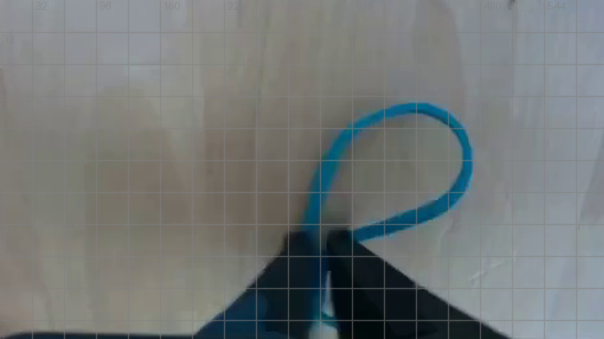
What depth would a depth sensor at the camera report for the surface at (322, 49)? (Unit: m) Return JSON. {"result_m": 0.076}
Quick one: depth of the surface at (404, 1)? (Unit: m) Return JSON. {"result_m": 0.074}
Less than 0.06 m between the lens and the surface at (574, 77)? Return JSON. {"result": false}
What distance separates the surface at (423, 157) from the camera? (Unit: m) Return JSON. {"result_m": 0.084}
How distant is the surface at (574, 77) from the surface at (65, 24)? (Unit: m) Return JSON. {"result_m": 0.094}
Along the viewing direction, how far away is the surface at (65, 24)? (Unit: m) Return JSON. {"result_m": 0.071}
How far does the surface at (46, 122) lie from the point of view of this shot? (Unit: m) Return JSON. {"result_m": 0.077}
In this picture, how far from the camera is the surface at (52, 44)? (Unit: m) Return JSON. {"result_m": 0.072}
